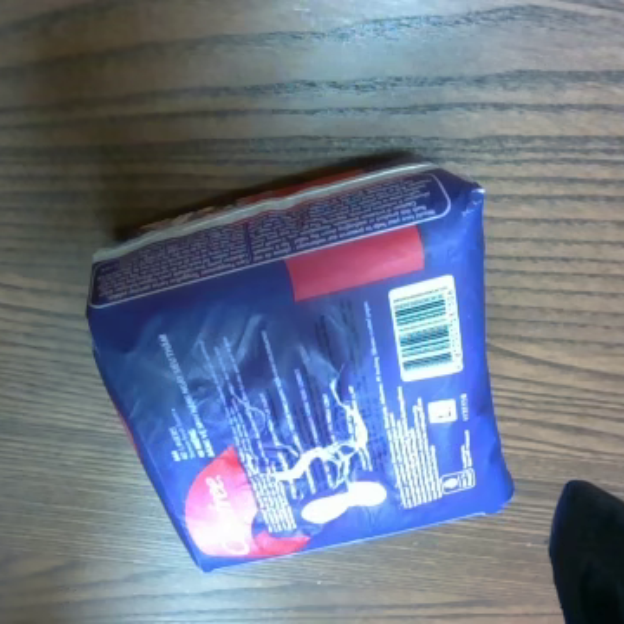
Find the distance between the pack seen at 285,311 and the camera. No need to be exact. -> 16 centimetres
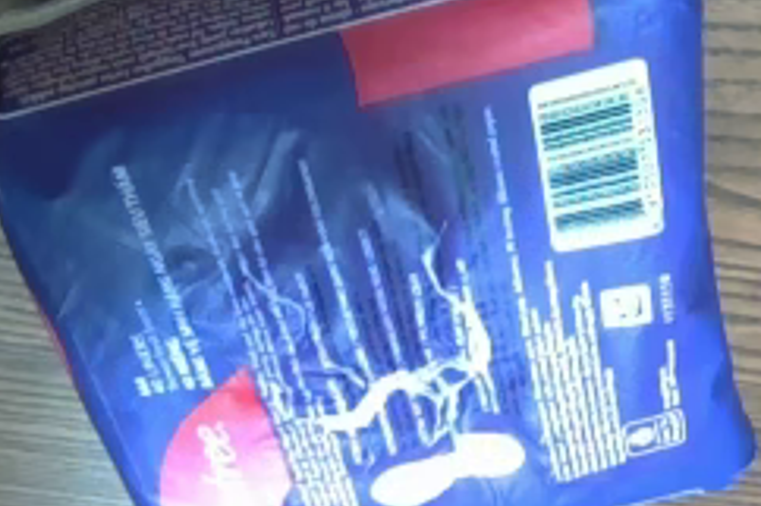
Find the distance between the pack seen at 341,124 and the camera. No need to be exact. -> 16 centimetres
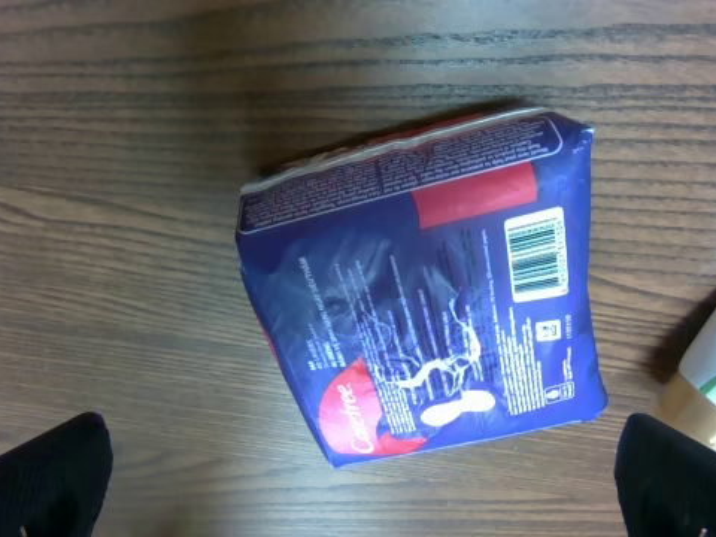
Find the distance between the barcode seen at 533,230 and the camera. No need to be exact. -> 15 centimetres
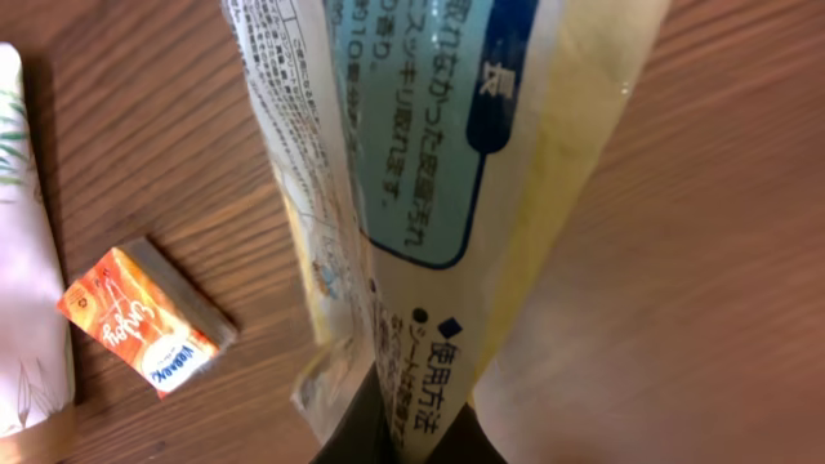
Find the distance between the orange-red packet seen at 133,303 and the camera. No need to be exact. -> 20 centimetres
